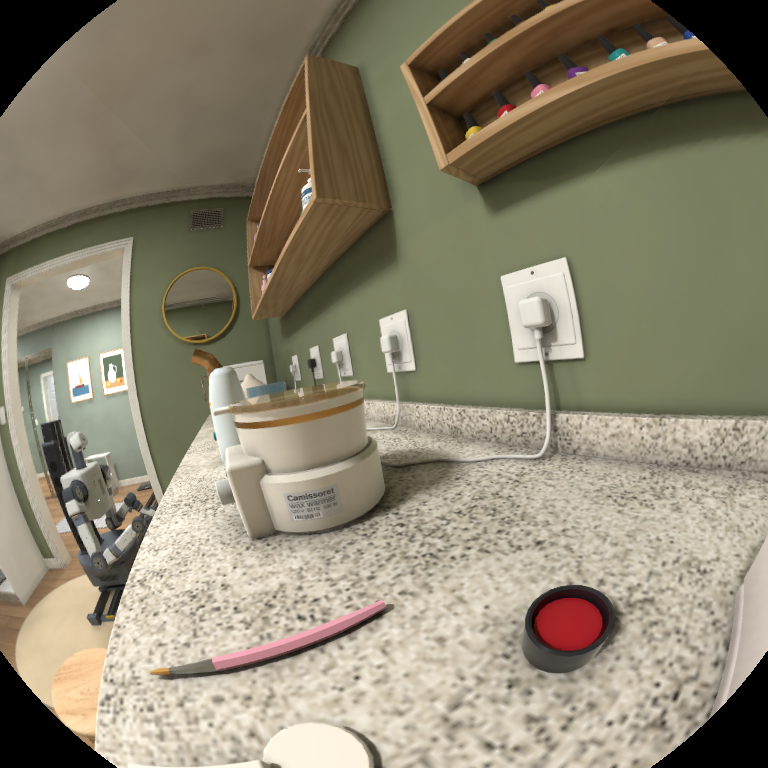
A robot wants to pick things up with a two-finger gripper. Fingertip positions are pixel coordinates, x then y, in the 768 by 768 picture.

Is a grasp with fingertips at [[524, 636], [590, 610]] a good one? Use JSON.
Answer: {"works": false, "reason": "too_narrow"}

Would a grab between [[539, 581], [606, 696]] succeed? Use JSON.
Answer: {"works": true}

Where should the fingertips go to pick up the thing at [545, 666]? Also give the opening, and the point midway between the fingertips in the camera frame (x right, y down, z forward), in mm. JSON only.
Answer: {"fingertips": [[506, 619], [624, 644]], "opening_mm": 65, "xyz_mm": [85, 118, 74]}

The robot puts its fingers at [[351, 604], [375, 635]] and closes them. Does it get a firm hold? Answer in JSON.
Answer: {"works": false, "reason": "off_balance"}

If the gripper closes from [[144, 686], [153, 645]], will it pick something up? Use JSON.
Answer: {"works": false, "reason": "slips"}

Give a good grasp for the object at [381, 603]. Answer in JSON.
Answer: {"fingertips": [[262, 637], [276, 675]]}

